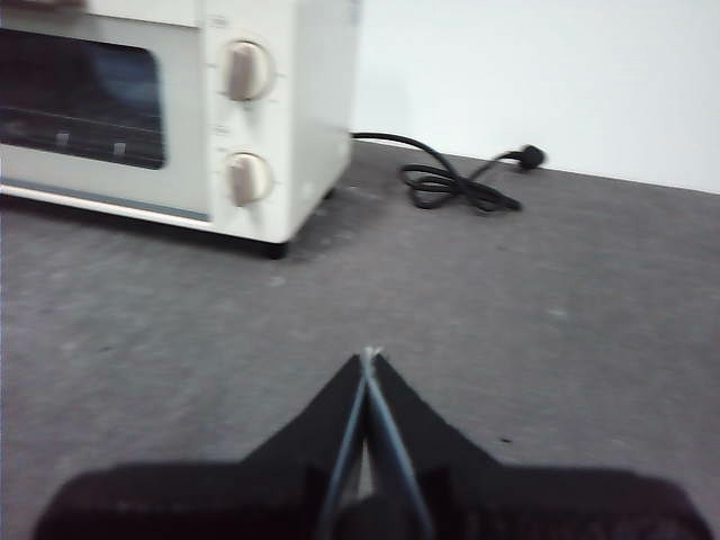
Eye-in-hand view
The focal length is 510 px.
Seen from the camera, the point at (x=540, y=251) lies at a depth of 494 mm.
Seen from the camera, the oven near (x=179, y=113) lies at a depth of 361 mm.
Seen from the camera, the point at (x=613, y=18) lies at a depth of 612 mm.
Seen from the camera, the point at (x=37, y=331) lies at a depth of 321 mm.
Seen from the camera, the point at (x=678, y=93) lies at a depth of 634 mm.
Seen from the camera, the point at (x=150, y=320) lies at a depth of 342 mm.
